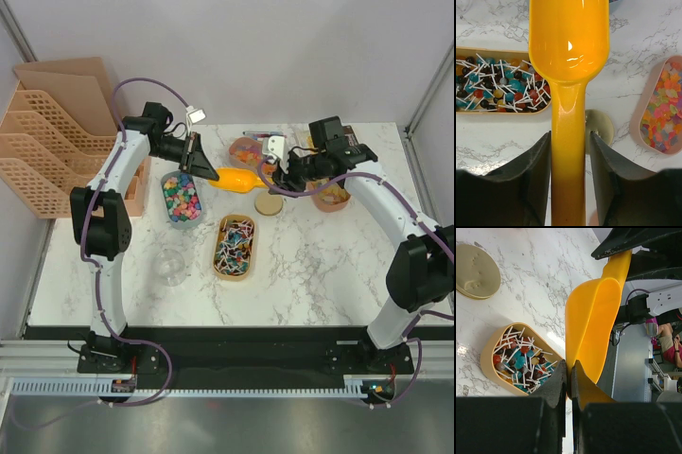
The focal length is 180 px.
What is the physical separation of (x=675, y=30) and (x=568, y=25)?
0.370 m

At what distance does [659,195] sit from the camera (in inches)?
1.51

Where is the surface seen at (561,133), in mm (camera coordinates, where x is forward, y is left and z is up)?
(120, 5, -13)

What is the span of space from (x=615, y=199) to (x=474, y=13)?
388 millimetres

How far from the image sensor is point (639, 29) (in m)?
0.384

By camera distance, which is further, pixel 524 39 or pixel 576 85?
pixel 524 39

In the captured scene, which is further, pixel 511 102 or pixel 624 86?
pixel 624 86

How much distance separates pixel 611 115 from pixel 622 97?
0.043m

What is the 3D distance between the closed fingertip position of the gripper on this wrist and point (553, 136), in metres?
0.030

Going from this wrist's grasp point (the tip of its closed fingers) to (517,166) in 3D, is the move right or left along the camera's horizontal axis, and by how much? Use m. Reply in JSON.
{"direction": "left", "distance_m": 0.025}

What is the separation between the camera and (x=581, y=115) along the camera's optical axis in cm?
12.4

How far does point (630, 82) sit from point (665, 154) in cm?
15.1

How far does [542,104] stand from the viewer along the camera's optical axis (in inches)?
12.58

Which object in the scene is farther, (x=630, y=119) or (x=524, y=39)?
(x=630, y=119)

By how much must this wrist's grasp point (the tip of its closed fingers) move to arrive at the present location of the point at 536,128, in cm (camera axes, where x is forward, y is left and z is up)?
(18.4, 6.0, -0.7)

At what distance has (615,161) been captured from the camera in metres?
0.088

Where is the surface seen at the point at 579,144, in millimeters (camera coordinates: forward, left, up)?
(121, -7, -20)

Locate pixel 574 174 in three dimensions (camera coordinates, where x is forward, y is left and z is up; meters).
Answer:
(0.118, -0.004, -0.039)

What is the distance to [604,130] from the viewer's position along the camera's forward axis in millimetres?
342

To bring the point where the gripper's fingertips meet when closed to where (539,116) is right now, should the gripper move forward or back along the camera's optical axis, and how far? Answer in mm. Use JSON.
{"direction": "forward", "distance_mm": 187}

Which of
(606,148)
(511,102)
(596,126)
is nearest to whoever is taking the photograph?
(606,148)

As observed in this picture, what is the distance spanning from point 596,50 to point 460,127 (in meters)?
0.280

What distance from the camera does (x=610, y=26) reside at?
0.373 metres

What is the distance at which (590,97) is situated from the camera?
0.354 meters

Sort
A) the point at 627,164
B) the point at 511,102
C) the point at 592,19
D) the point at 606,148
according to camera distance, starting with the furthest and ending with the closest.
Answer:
the point at 511,102 → the point at 592,19 → the point at 606,148 → the point at 627,164

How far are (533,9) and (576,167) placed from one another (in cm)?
12.0

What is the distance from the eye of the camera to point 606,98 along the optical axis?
359 millimetres
